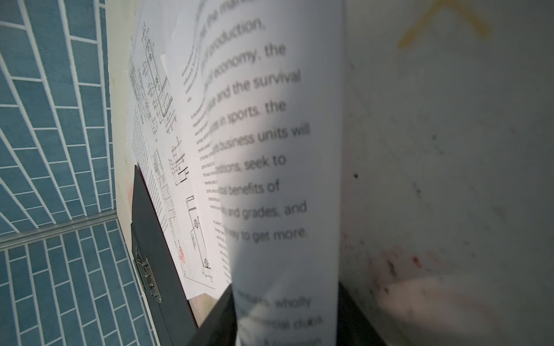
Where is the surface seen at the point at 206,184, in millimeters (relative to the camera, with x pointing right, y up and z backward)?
(-64, -4, -167)

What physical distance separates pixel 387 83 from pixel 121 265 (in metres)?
1.05

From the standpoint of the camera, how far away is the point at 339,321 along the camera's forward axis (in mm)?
75

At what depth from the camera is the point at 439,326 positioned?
6.7 centimetres

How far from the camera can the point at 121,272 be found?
772mm

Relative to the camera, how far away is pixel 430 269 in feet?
0.22

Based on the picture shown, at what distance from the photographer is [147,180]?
12.78 inches

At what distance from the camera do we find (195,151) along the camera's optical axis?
0.555 feet

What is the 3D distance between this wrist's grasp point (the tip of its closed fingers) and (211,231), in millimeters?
106

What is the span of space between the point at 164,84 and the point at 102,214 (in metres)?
0.91

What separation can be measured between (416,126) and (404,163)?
0.038 ft

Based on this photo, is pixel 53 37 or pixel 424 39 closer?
pixel 424 39

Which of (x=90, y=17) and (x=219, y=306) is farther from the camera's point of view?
(x=90, y=17)

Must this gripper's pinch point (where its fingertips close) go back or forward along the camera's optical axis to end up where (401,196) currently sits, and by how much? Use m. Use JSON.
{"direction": "back", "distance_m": 0.027}

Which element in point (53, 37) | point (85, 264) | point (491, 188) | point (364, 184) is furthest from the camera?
point (85, 264)

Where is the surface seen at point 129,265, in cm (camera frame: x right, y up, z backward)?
(-62.5, -32.7, -79.6)

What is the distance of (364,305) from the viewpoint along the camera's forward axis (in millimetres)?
86

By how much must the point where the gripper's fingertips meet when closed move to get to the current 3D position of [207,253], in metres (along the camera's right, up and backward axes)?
(-0.073, -0.019, -0.101)

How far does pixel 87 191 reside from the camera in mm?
662

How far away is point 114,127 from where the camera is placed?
0.45m

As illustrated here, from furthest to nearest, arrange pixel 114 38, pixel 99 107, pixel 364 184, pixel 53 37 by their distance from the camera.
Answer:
pixel 99 107
pixel 53 37
pixel 114 38
pixel 364 184

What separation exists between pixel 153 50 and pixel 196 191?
0.464 feet

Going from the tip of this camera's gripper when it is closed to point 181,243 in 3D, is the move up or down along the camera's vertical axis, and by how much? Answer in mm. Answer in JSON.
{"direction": "down", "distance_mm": 25}

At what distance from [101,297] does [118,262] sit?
0.12m

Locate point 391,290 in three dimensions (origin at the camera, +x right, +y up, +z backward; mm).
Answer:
(43, -40, -76)

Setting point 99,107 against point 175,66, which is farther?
point 99,107

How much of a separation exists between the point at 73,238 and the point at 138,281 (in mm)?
284
